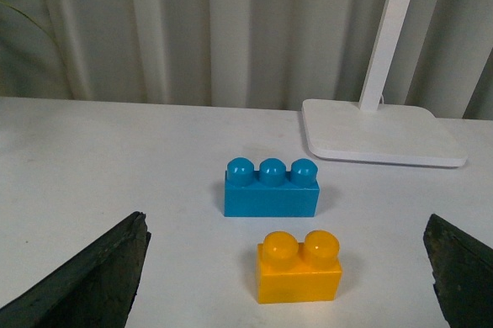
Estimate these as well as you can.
Is the fingertip distance to the block at (271,191) shorter than 40 cm? Answer: Yes
